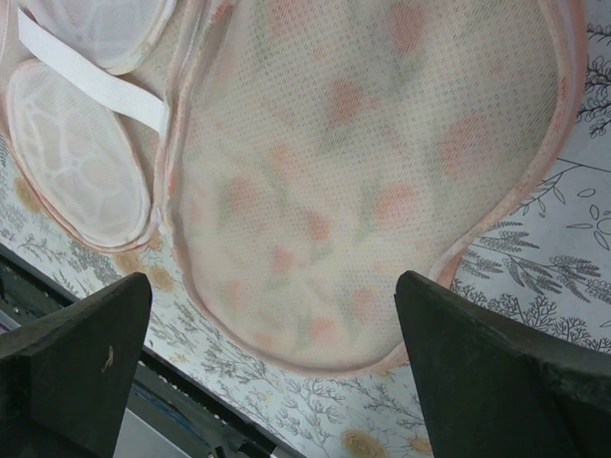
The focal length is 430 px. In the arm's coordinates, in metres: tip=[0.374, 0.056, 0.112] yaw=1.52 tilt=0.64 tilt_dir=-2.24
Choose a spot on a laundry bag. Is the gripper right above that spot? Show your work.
Laundry bag: at (367, 153)
Where the gripper would land: (379, 174)
Offset right in the picture ≈ -0.009 m
Offset up in the picture ≈ 0.011 m
Picture right, in the arm's axes = (cos(yaw), sin(yaw)) = (cos(1.52), sin(1.52)) = (0.051, 0.999)
Picture up, in the arm's axes = (-sin(yaw), cos(yaw)) = (-0.999, 0.051)
Move = offset right · picture right + offset up · picture up = -0.009 · (0.051, 0.999) + 0.011 · (-0.999, 0.051) = (-0.011, -0.008) m
New position = tip + move = (0.374, 0.056) + (-0.011, -0.008) = (0.363, 0.048) m
Length of the move = √((-0.011)² + (-0.008)²) = 0.014 m
Lined up (within 0.02 m)? 0.014 < 0.02, so yes
